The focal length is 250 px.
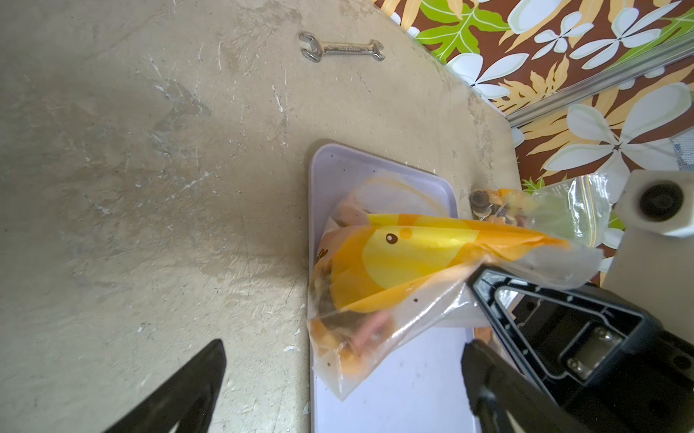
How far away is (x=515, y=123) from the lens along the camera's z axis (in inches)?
28.69

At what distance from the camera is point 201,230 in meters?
0.185

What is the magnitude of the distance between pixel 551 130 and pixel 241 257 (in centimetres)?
84.6

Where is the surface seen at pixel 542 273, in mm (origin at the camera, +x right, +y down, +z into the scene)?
(103, 28, 131)

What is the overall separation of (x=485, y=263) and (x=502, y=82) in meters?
0.654

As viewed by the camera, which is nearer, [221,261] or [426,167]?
[221,261]

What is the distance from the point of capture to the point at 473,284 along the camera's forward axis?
5.47 inches

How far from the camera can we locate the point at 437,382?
316 mm

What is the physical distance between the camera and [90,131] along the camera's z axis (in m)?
0.156

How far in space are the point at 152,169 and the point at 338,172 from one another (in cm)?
16.2

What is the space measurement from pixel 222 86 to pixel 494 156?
1.911ft

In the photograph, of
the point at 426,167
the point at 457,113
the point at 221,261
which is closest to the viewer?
the point at 221,261

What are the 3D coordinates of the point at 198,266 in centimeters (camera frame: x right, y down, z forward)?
(-10.8, 3.4, 18.0)

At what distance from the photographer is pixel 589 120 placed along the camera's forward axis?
619mm

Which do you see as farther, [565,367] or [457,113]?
[457,113]

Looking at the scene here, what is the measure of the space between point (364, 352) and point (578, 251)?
4.80 inches

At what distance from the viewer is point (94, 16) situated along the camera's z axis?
167 millimetres

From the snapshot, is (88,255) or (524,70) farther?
(524,70)

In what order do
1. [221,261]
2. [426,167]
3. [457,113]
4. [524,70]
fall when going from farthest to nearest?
[524,70], [457,113], [426,167], [221,261]

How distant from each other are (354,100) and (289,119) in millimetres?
105

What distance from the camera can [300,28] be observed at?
0.914ft

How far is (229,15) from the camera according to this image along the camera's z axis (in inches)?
8.98

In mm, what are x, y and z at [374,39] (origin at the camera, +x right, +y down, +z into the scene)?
(40, -245, 364)
